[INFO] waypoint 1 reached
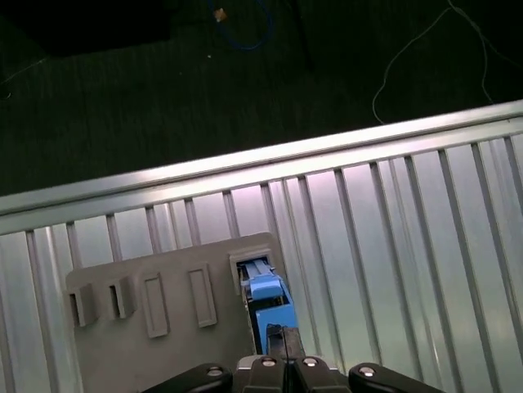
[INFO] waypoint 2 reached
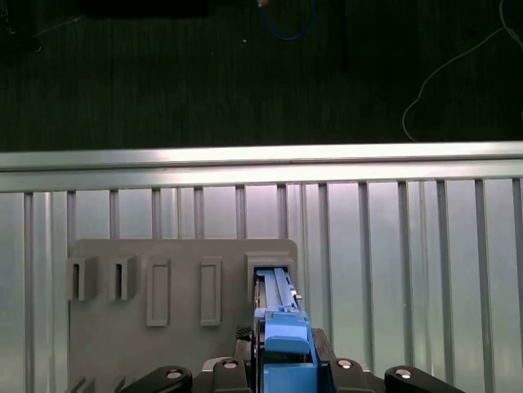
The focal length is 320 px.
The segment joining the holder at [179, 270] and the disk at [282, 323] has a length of eighteen centimetres.
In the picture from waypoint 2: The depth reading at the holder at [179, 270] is twenty-nine centimetres.
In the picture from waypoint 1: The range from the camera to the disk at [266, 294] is eighteen centimetres.
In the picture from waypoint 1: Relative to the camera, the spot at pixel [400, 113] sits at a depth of one hundred twenty-two centimetres.
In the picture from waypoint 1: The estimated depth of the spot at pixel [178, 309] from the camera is thirty-one centimetres.
